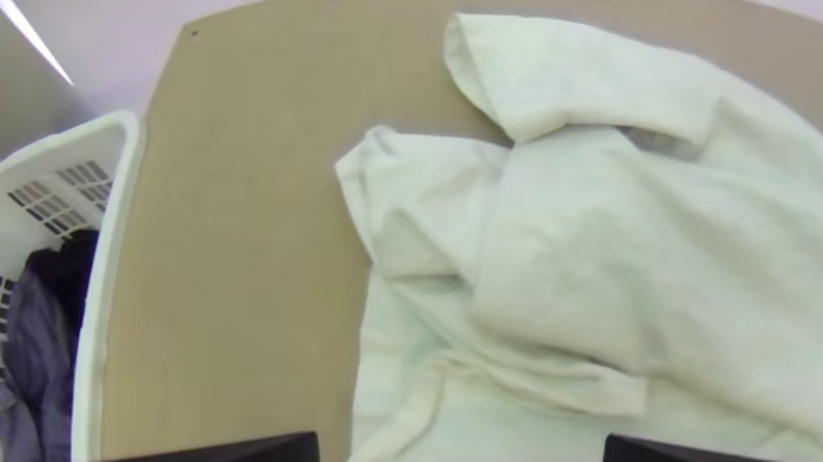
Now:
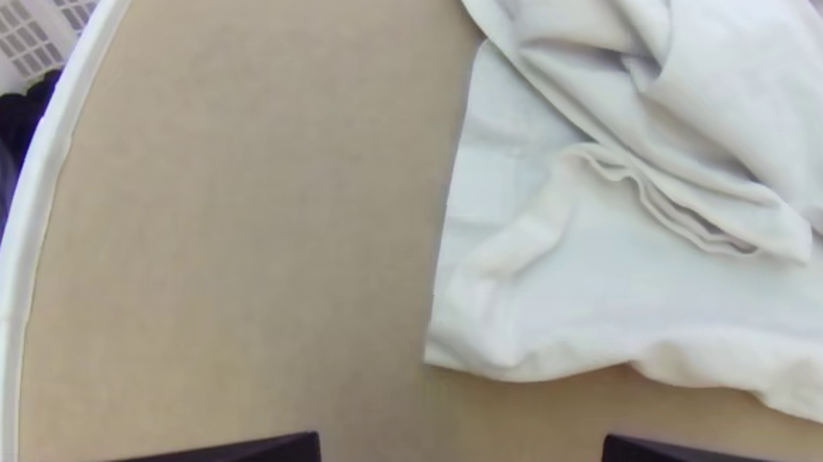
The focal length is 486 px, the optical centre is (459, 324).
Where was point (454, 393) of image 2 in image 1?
out of view
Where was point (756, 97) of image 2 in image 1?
[568, 296]
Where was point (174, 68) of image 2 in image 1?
[166, 292]
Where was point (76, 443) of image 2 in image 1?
out of view
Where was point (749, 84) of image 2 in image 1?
[559, 287]
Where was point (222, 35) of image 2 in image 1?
[195, 264]
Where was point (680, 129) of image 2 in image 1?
[505, 336]
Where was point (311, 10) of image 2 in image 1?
[253, 239]
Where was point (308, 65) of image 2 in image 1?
[255, 293]
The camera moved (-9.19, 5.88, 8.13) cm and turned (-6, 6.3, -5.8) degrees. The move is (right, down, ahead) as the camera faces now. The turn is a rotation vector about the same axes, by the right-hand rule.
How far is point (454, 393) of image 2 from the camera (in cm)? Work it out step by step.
Match in image 1: out of view, so can't triangulate
Depth ≈ 18.7 cm
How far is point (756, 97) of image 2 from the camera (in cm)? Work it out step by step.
Match in image 1: (568, 296)
Lens distortion: too large to triangulate
Depth ≈ 15.6 cm
